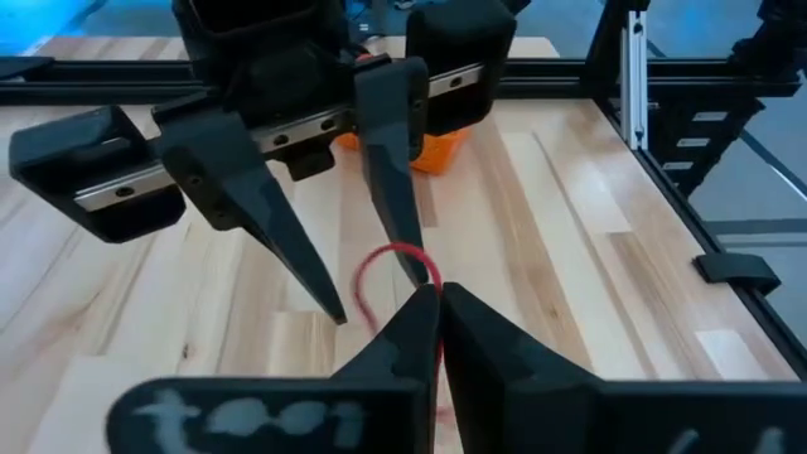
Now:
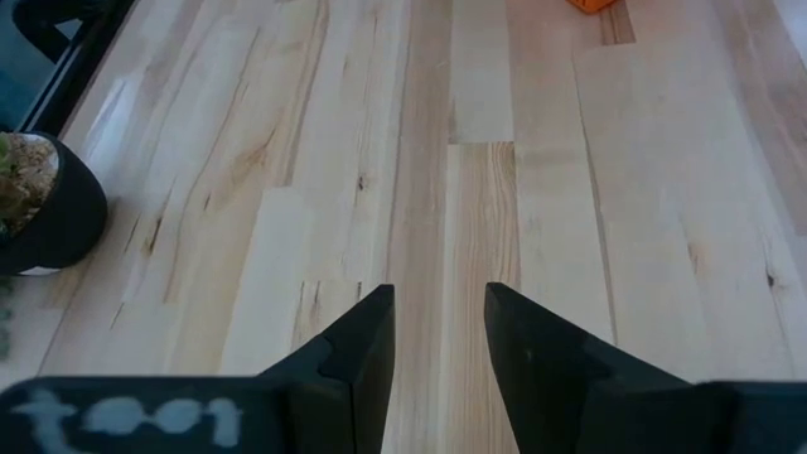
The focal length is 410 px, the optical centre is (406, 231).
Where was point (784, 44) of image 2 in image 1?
[535, 236]
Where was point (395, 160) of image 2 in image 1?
[223, 327]
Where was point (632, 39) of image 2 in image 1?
[435, 224]
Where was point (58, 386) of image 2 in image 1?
on the gripper
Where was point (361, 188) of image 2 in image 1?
[184, 357]
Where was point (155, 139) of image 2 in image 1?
out of view
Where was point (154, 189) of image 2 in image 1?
out of view
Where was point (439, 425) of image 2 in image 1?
out of view
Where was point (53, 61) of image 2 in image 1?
out of view
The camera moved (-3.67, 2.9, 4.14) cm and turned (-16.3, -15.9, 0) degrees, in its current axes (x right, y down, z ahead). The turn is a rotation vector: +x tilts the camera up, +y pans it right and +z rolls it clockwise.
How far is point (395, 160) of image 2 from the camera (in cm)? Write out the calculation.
Match in image 1: (223, 327)
Lens distortion: small
Corrected for the turn = (223, 327) rotated by (16.3, 15.9, 0) degrees = (350, 205)
Parallax in x = 350 − 395 = -45 px
Pixels from centre = 350 − 406 = -56 px
Depth = (focal length × move right − pixels from centre × move ahead) ÷ parallax = (410 × (-3.67) − (-56) × 4.14) ÷ (-45) = (-1504.7 − (-231.84)) ÷ (-45) = -1272.86 ÷ (-45) = 28.3 cm
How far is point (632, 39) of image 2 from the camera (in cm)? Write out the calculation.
Match in image 1: (435, 224)
Lens distortion: small
Corrected for the turn = (435, 224) rotated by (16.3, 15.9, 0) degrees = (560, 98)
Parallax in x = 560 − 632 = -72 px
Pixels from centre = 560 − 406 = 154 px
Depth = (focal length × move right − pixels from centre × move ahead) ÷ parallax = (410 × (-3.67) − 154 × 4.14) ÷ (-72) = (-1504.7 − 637.56) ÷ (-72) = -2142.26 ÷ (-72) = 29.8 cm
